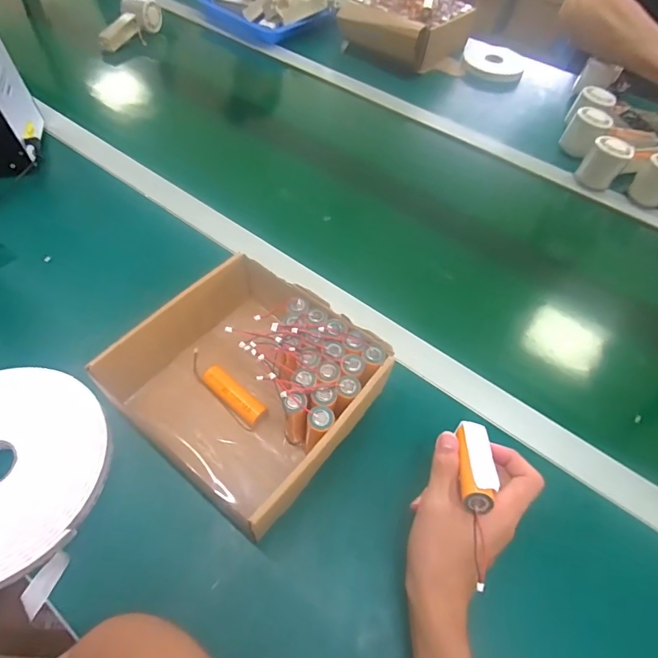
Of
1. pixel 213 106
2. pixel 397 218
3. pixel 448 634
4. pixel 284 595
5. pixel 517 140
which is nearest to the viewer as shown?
pixel 448 634

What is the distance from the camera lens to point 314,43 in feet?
2.96

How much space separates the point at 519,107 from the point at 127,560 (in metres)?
0.92

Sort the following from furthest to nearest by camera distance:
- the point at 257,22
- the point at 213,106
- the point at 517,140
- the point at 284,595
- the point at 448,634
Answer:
the point at 213,106 → the point at 257,22 → the point at 517,140 → the point at 284,595 → the point at 448,634

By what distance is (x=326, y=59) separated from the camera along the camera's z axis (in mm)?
918

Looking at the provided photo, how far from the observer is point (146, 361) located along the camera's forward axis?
412 mm

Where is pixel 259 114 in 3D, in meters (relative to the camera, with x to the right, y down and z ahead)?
(-0.233, -0.718, 1.428)

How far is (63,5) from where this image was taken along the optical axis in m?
1.37

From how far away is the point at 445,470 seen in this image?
1.058 ft

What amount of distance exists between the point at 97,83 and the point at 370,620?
1.82 meters

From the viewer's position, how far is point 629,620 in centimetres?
34.3

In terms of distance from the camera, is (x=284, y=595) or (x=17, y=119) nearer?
(x=284, y=595)

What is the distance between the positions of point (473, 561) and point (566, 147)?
696 millimetres

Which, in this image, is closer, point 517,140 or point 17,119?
point 17,119

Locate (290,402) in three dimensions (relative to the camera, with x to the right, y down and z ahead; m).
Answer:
(-0.031, 0.060, 0.349)

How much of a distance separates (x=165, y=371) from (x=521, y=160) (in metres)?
0.69

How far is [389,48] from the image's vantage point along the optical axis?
2.659 feet

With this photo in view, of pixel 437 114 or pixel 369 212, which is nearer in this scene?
pixel 437 114

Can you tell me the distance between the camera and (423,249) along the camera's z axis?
1.08 m

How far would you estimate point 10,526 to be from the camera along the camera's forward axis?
33.7 cm

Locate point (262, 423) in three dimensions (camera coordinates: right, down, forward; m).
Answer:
(-0.065, 0.092, 0.415)

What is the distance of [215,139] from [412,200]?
0.84m

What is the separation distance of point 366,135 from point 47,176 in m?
0.72
